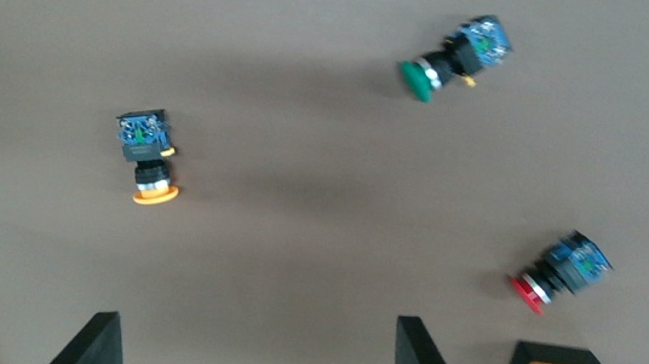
Need to know how long the red button near (x=556, y=271) is before moving on.
(a) 3.8 centimetres
(b) 7.9 centimetres
-> (b)
For this image, determine the depth of the red button near (x=556, y=271).
(a) 41.6 centimetres
(b) 67.6 centimetres
-> (a)
